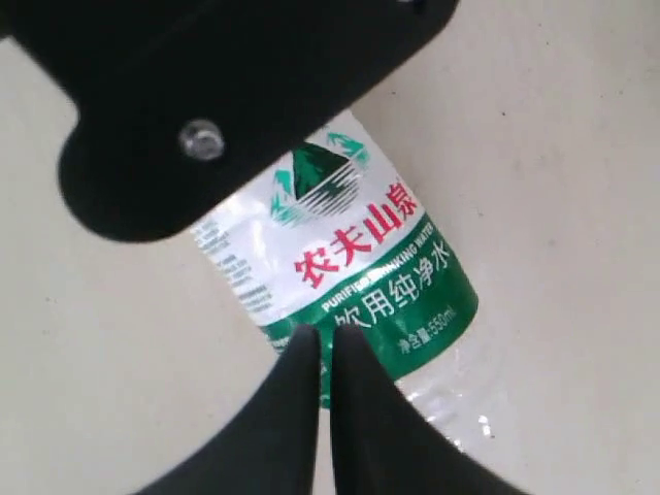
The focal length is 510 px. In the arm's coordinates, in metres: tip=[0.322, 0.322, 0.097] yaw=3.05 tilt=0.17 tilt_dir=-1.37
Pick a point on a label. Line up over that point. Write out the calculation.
Label: at (326, 242)
Spot straight below the gripper: (331, 292)
Error right in the image: about -0.003 m
Error up in the image: about 0.018 m
Image right, in the arm's axes = (cos(yaw), sin(yaw)) = (cos(3.05), sin(3.05)) = (-0.996, 0.091)
Image up, in the arm's axes = (-sin(yaw), cos(yaw)) = (-0.091, -0.996)
Move = error right * image right + error up * image up = -0.003 * (-0.996, 0.091) + 0.018 * (-0.091, -0.996) = (0.001, -0.018) m
Goal = tip + move = (0.322, 0.322) + (0.001, -0.018) = (0.323, 0.304) m
Distance to move = sqrt(0.001^2 + (-0.018)^2) = 0.018 m
Already lined up (within 0.02 m)? 0.018 < 0.02, so yes
